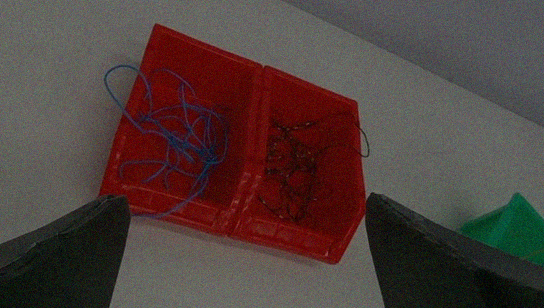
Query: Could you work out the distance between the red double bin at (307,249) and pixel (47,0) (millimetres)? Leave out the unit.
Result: 405
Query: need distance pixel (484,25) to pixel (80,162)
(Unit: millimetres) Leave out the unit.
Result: 649
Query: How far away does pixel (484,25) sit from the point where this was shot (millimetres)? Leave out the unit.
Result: 688
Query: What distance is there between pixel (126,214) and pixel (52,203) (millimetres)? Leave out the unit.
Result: 251
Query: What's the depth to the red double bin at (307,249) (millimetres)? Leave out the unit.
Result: 407
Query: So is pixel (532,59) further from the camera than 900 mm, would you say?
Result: No.
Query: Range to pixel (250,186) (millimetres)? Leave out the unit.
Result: 368
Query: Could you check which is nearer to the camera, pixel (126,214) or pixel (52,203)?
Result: pixel (126,214)
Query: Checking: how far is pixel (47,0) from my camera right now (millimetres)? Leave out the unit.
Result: 463
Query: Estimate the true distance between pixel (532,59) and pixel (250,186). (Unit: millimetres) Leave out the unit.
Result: 626
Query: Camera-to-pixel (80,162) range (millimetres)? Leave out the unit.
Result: 382
